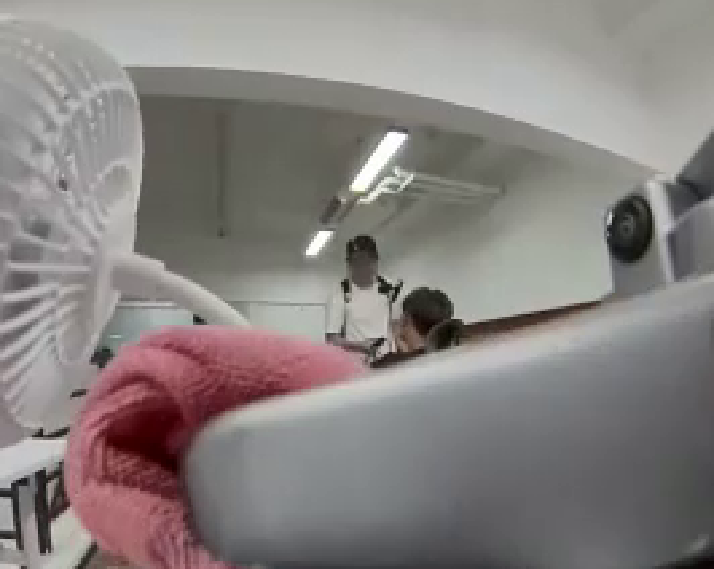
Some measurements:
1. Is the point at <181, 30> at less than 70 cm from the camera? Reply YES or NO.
NO.
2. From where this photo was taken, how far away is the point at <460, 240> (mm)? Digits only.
4919
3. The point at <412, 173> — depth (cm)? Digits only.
386.8
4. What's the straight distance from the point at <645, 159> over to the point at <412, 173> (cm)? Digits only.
204.8
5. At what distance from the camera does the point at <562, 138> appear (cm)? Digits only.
210.4
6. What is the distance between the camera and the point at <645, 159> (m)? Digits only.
2.294
